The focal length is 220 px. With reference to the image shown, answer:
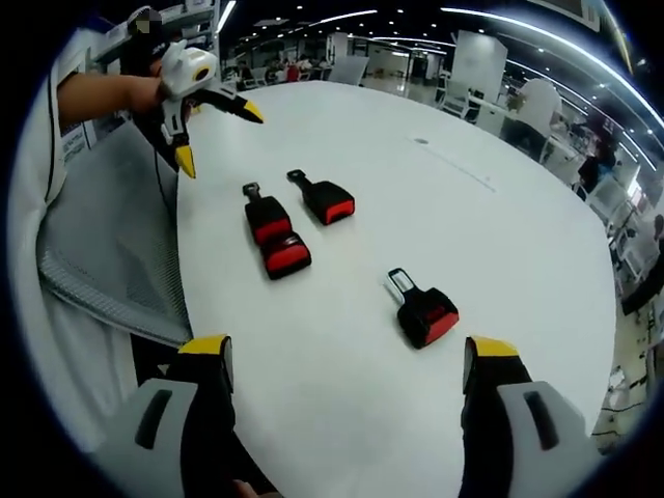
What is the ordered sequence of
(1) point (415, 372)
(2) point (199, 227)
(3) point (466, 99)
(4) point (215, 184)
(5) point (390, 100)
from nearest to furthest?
(1) point (415, 372) < (2) point (199, 227) < (4) point (215, 184) < (5) point (390, 100) < (3) point (466, 99)

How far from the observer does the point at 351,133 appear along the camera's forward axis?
571 millimetres

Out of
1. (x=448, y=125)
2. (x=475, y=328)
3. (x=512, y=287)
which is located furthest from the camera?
(x=448, y=125)

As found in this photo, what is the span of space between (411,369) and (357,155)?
1.463 feet

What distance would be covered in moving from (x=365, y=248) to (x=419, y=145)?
0.454 metres

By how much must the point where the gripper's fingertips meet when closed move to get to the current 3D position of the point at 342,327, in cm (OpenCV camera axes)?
(0.1, 1.5, 8.1)

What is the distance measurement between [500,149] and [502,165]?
8.10 inches

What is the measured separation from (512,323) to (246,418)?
31.2 cm

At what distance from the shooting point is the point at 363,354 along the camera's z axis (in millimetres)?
188

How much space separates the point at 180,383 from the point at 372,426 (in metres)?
0.157

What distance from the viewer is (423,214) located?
33.7 cm

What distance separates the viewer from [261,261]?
25.7cm

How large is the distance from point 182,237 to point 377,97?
1131 millimetres

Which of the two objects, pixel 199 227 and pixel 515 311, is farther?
pixel 199 227

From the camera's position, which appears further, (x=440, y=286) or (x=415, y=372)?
(x=440, y=286)

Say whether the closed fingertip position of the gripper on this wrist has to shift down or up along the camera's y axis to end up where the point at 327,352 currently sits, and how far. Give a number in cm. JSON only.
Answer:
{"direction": "down", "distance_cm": 3.4}

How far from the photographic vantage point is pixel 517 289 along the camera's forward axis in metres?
0.237

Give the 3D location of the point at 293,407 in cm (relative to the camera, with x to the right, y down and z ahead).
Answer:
(-3.8, 13.6, 15.1)

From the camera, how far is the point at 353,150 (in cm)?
49.3

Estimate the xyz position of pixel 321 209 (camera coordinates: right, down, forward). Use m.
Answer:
(-0.022, -0.053, 0.290)

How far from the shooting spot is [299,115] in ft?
2.273

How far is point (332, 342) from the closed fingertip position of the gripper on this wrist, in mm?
76

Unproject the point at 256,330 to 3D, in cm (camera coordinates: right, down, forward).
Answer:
(-8.0, 8.1, 19.8)

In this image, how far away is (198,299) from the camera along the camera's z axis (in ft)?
0.701

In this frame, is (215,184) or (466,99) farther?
(466,99)

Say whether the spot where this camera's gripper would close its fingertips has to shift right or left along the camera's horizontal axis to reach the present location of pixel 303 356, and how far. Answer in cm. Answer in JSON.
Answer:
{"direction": "left", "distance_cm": 3.5}

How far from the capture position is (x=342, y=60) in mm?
1435
